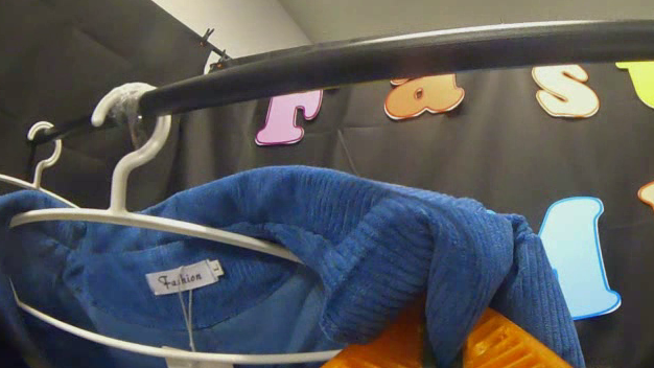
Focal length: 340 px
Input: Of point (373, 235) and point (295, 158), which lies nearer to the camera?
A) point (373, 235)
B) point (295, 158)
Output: A
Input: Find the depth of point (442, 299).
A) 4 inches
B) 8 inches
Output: A
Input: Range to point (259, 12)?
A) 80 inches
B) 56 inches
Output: A
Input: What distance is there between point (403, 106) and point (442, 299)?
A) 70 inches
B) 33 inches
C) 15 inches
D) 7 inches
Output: B
